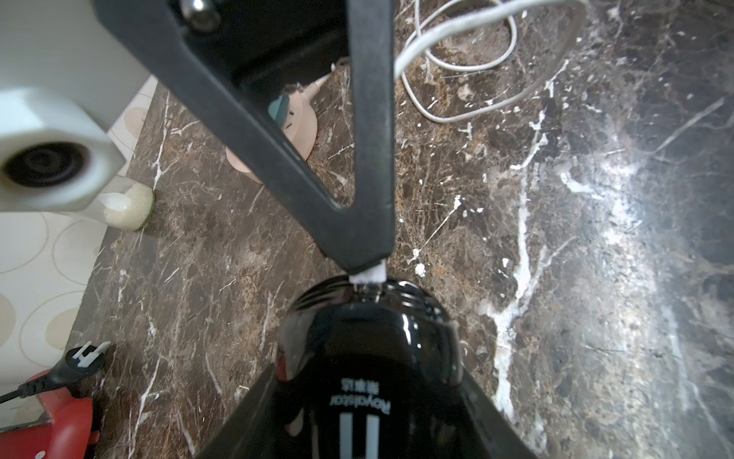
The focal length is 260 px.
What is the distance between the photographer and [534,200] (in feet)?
0.584

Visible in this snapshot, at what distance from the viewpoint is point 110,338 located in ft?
1.060

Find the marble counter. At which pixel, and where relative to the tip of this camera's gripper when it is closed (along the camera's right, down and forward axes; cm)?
(556, 238), offset (12.5, -4.4, 7.2)

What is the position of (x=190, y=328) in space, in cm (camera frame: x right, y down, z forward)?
(-18.6, 10.0, 27.4)

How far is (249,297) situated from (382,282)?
220mm

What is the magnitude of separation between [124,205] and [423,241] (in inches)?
15.25

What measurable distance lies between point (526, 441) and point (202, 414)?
0.872ft

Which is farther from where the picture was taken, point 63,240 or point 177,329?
point 63,240

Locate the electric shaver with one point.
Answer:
(367, 349)

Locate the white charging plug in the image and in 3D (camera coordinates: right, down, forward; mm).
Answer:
[367,275], at (1, 12, 72)

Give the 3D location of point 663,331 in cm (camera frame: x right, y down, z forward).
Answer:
(16.1, 5.2, 13.8)

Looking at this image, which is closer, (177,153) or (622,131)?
(622,131)

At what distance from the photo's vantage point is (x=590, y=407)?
5.56 inches

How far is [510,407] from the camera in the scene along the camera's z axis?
0.155 metres

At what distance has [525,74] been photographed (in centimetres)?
20.3

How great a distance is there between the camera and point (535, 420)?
0.149 metres

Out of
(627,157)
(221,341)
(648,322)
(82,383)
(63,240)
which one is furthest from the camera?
(63,240)

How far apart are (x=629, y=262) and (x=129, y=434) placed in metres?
0.457

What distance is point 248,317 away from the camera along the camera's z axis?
0.247 metres

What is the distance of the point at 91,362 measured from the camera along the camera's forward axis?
0.968 feet
